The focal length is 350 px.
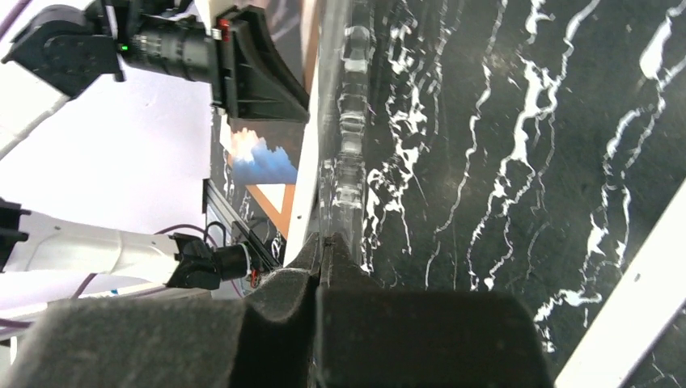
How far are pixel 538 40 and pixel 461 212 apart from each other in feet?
0.417

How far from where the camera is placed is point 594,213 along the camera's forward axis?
0.200 m

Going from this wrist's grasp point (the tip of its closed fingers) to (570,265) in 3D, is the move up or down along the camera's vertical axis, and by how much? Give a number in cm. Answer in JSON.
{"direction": "down", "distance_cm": 2.4}

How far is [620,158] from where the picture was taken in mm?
188

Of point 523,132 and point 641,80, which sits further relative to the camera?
point 523,132

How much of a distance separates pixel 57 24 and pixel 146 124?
46.2 cm

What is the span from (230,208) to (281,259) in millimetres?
248

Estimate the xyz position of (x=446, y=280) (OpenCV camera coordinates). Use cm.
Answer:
(8.5, 6.9, 29.1)

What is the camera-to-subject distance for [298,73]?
454mm

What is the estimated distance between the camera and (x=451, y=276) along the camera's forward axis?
28.6cm

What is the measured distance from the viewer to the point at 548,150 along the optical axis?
0.218m

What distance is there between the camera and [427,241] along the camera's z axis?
30.4 centimetres

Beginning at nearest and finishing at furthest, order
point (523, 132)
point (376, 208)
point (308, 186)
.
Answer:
point (523, 132) < point (376, 208) < point (308, 186)

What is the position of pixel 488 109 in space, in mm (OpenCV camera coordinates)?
(103, -63, 248)

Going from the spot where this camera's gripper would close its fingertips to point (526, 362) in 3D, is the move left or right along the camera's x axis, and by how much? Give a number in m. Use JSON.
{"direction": "right", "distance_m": 0.023}

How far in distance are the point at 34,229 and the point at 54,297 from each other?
493mm

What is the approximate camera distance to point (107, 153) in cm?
72.4

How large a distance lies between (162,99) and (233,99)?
0.465 metres

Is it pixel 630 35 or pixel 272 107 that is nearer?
pixel 630 35

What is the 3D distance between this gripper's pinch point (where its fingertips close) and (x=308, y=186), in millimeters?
277

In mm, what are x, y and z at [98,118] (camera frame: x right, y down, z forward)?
(-487, -157, 688)

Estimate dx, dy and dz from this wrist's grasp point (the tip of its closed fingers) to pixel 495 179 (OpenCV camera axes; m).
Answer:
(0.116, -0.031, 0.099)

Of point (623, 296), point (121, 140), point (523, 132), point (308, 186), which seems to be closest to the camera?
point (623, 296)

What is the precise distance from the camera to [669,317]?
16.3 cm

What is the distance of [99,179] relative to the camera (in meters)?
0.737

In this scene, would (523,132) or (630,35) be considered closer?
(630,35)

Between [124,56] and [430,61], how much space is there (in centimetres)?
31.0
